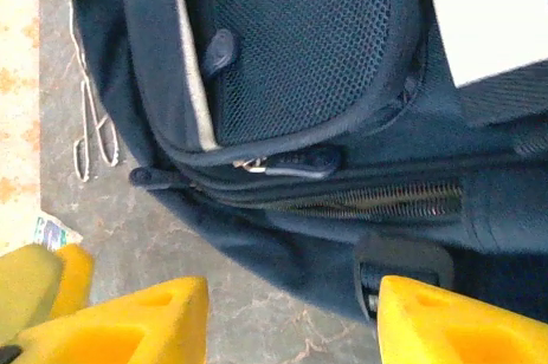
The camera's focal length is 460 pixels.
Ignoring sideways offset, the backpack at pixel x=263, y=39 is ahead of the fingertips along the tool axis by ten centimetres.
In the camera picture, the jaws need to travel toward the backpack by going up.
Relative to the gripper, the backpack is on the left.
